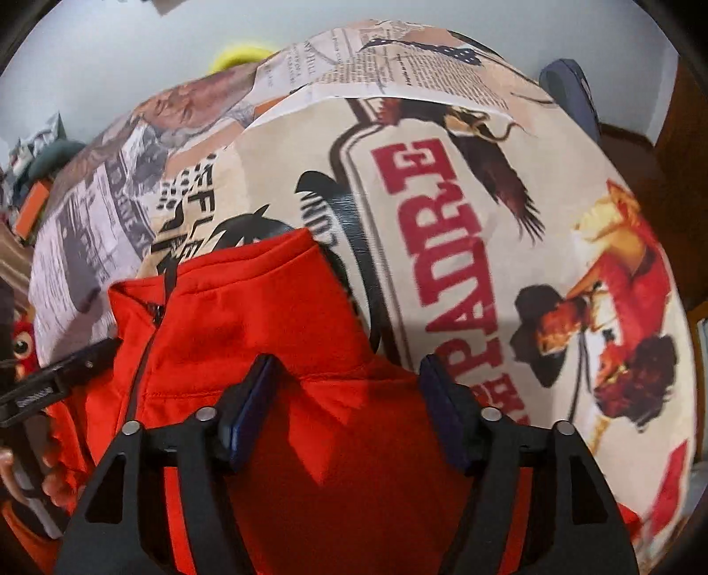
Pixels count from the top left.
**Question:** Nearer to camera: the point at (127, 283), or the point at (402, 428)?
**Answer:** point at (402, 428)

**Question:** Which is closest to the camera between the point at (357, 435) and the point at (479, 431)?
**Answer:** point at (479, 431)

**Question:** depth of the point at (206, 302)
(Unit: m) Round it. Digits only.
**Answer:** 0.11

